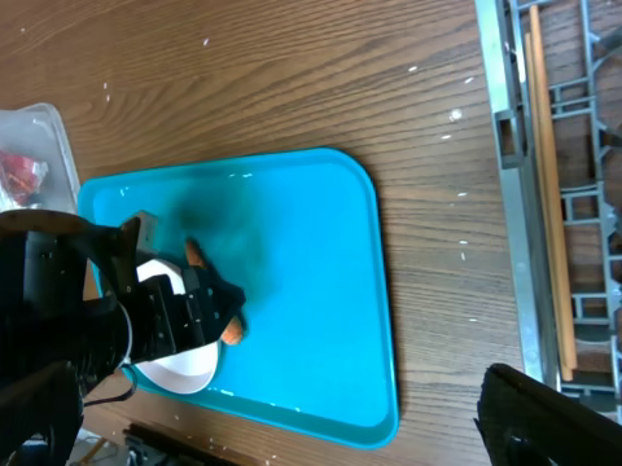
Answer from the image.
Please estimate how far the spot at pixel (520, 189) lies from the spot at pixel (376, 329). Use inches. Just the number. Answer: 8.4
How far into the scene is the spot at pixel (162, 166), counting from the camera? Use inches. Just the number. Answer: 18.5
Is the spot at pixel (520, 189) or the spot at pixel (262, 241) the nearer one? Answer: spot at pixel (520, 189)
